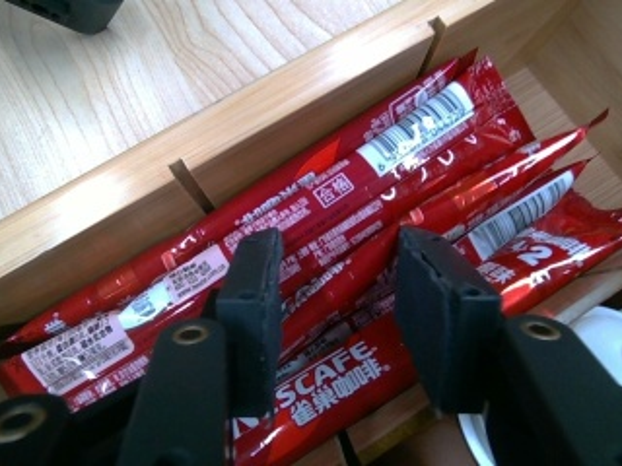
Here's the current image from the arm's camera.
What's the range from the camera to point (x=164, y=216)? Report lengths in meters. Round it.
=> 0.10 m.
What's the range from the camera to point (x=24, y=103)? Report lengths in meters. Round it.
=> 0.18 m.
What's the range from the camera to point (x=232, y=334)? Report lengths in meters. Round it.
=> 0.07 m.
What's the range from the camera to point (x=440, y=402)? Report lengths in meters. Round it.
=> 0.07 m.
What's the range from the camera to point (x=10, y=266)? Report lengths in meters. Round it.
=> 0.09 m.
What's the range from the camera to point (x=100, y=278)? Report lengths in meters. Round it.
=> 0.11 m.
